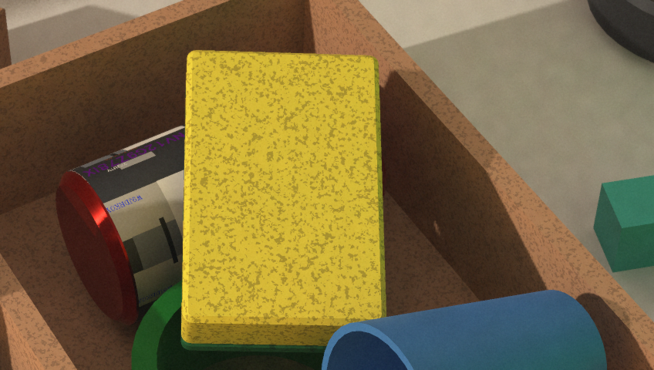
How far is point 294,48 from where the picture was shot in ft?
2.895

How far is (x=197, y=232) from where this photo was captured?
728 mm

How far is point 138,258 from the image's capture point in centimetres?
76.7

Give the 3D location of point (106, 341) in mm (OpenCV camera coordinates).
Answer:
(-89, 63, 805)

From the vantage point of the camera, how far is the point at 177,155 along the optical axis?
78.5cm

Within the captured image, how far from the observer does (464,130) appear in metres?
0.791

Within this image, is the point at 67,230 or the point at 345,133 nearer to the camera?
the point at 345,133

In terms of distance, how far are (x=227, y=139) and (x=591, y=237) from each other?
18.9 cm

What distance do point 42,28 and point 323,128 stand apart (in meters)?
0.230

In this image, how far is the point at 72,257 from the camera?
0.816m

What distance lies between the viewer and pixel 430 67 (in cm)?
92.4

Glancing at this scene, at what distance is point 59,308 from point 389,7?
23.7cm

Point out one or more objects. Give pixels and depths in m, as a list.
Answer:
- sponge (281, 200): 0.737 m

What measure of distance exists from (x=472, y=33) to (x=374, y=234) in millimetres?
231

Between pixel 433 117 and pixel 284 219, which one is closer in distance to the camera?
pixel 284 219

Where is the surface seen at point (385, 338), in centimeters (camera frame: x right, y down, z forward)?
(2.0, 5.2, 67.3)

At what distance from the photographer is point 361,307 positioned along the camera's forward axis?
0.720 meters

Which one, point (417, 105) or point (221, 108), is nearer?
point (221, 108)
